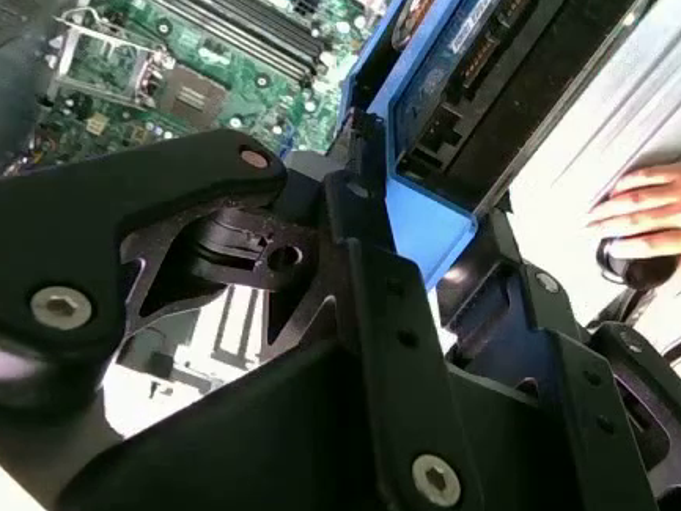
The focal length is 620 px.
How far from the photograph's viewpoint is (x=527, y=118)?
128 millimetres

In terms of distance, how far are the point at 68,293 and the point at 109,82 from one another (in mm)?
425

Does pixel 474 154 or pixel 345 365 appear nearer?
pixel 345 365

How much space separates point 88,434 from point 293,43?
1.291 ft

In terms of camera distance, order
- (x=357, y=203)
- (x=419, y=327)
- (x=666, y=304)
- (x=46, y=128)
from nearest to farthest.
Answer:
1. (x=419, y=327)
2. (x=357, y=203)
3. (x=46, y=128)
4. (x=666, y=304)

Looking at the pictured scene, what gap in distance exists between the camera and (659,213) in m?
0.469

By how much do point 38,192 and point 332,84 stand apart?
1.263 ft

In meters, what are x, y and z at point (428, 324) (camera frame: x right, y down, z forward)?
(0.012, 0.010, 0.087)

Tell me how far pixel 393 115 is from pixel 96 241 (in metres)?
0.090

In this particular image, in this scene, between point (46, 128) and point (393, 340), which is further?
point (46, 128)

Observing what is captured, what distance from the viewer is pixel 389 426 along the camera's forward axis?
6.9 centimetres

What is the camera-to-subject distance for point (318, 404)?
0.251ft

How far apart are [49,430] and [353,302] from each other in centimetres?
3.9

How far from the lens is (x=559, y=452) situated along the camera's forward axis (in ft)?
0.269

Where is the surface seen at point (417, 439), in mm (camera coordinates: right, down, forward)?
(9, 20, 69)

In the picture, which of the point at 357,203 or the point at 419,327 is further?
the point at 357,203

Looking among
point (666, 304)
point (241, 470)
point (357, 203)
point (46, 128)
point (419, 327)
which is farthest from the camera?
point (666, 304)

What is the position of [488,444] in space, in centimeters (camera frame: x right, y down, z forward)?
(1.9, 2.5, 8.1)

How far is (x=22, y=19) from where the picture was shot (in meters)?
0.368

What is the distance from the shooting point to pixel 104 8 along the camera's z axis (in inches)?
16.60

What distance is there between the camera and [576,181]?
507 mm

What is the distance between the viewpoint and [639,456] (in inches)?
3.24

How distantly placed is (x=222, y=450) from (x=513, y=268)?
79mm
